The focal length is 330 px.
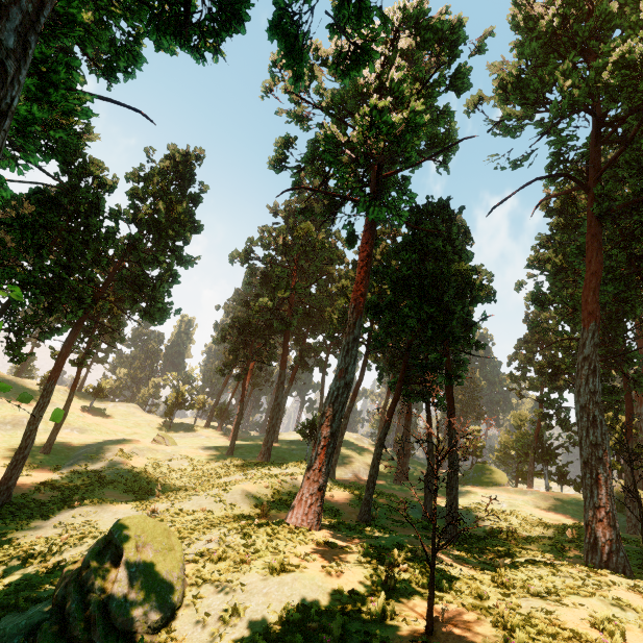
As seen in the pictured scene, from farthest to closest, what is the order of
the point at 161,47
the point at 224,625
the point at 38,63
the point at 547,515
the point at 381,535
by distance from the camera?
1. the point at 547,515
2. the point at 381,535
3. the point at 161,47
4. the point at 38,63
5. the point at 224,625

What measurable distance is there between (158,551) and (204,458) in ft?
93.8

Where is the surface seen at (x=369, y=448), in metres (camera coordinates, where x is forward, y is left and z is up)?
(54.52, -7.90, -20.83)

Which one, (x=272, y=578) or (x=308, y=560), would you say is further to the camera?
(x=308, y=560)

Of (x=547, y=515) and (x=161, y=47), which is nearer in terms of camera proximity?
(x=161, y=47)

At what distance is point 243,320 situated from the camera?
43.4 meters

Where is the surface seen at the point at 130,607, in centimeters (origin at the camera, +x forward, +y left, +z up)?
(845, 483, -724)

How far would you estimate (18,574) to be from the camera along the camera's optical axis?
12965 millimetres

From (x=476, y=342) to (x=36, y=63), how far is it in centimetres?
2578

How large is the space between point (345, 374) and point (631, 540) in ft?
88.1

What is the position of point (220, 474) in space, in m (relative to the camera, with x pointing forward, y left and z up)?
(31.21, 9.44, -14.34)

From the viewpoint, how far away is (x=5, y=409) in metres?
39.1

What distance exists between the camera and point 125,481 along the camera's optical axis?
26.9m

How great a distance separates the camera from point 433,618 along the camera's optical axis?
800 centimetres

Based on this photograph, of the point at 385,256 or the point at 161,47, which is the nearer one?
the point at 161,47

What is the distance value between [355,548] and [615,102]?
2679 cm

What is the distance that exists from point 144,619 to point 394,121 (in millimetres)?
18032

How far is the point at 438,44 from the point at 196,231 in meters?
22.9

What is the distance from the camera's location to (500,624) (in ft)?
27.3

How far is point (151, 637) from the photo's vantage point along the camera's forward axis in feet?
27.2

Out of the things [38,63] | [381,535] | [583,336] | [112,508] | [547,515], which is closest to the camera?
[38,63]

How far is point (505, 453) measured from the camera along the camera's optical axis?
62.2 metres

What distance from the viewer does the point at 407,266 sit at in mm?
24734
